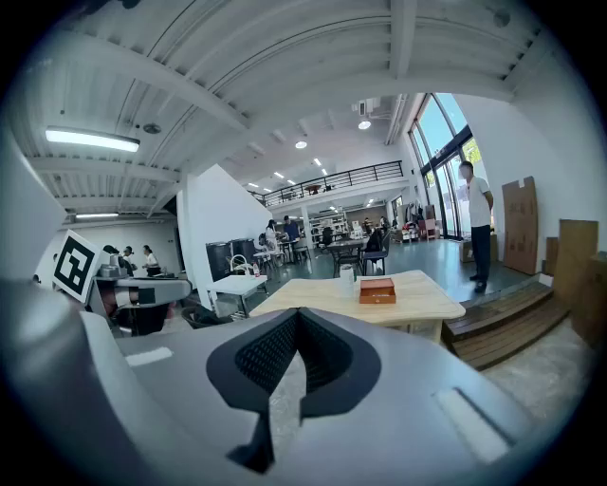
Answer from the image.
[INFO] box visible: true
